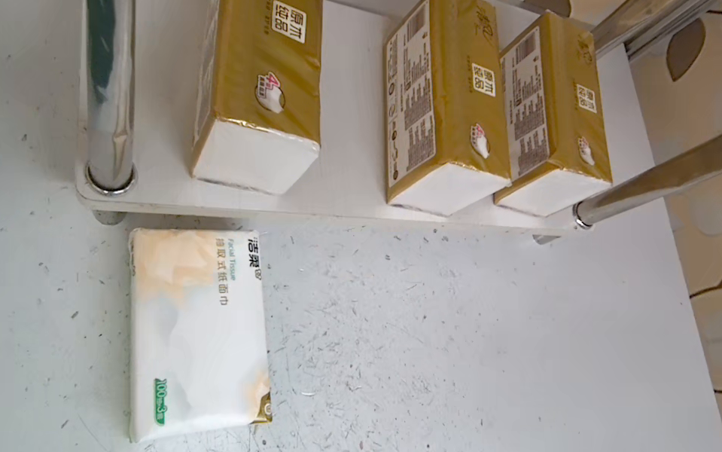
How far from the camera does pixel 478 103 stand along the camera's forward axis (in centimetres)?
39.8

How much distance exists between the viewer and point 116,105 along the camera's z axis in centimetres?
25.8

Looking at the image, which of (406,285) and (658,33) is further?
(658,33)

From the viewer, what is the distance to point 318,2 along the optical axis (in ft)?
1.18

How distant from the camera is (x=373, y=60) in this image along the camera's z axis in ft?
1.57

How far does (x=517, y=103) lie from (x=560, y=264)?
215mm

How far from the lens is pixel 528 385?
0.52 meters

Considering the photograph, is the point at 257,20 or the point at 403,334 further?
the point at 403,334

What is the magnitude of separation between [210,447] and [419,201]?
24.5cm

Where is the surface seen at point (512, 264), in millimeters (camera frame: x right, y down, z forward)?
(172, 42, 563)

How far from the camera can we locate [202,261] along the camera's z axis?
35.8cm

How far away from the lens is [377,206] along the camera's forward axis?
0.43 m

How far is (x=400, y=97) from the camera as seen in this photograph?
428 millimetres

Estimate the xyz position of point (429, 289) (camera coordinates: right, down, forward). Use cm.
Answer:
(7.0, 6.1, 50.4)

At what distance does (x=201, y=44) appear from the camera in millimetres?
403

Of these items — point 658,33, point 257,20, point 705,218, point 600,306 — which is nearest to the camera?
point 257,20

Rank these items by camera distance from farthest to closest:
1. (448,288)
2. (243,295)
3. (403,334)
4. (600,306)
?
(600,306)
(448,288)
(403,334)
(243,295)

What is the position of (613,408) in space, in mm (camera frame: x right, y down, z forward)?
(293, 198, 566)

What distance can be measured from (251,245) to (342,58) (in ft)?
0.61

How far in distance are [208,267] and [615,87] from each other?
674 millimetres

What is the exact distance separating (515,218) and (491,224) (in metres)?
0.03

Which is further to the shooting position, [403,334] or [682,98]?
[682,98]

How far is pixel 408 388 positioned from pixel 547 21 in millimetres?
344
